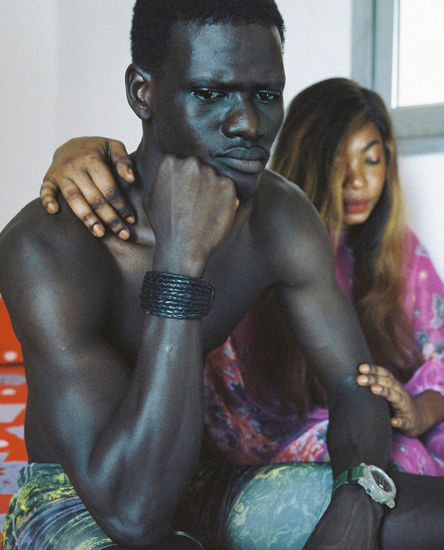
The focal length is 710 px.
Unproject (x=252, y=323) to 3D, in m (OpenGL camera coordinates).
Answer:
(0.07, -0.12, -1.72)

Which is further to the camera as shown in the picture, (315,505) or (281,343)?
(281,343)

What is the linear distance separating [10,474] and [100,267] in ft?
2.79

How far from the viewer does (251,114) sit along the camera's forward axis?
97 cm

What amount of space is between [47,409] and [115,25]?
8.92ft

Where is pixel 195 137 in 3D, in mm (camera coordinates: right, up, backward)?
(-36, 191, -984)

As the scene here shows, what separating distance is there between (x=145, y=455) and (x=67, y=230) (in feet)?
1.12

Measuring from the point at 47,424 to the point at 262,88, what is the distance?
1.75ft

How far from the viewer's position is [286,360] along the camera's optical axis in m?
1.70

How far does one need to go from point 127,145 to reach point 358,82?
124cm

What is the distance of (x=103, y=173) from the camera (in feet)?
3.45

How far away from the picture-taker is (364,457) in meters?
1.02

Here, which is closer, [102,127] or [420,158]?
[420,158]

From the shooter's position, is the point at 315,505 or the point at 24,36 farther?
the point at 24,36

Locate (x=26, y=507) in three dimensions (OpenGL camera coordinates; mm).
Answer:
(-284, -338, -1032)

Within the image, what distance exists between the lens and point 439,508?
3.07 feet

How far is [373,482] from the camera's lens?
0.95 metres

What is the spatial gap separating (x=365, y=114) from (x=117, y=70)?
1.70 m

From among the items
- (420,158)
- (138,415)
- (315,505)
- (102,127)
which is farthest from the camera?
(102,127)

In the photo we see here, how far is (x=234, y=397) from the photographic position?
65.8 inches

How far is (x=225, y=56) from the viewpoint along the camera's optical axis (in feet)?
3.13

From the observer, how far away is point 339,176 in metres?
1.82

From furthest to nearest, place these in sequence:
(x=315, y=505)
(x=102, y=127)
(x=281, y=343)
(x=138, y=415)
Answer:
(x=102, y=127) → (x=281, y=343) → (x=315, y=505) → (x=138, y=415)
